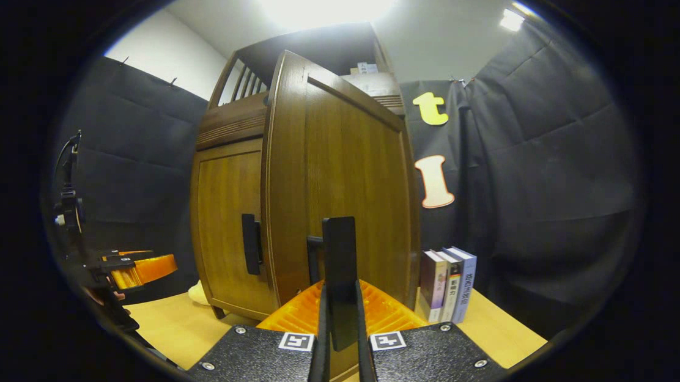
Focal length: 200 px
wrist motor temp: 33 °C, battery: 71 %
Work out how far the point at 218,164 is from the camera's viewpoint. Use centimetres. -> around 40.2 cm
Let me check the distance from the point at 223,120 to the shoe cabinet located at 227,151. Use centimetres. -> around 11.5 cm
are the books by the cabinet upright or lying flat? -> upright
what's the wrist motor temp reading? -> The wrist motor temp reads 33 °C.
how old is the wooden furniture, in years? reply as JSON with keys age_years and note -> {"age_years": null, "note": "can't tell age from a photo"}
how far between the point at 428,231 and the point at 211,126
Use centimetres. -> around 100.4 cm
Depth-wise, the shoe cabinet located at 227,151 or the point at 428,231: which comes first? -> the shoe cabinet located at 227,151
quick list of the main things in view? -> cabinet, books, cutout letters, dark curtains, orange gripper fingers
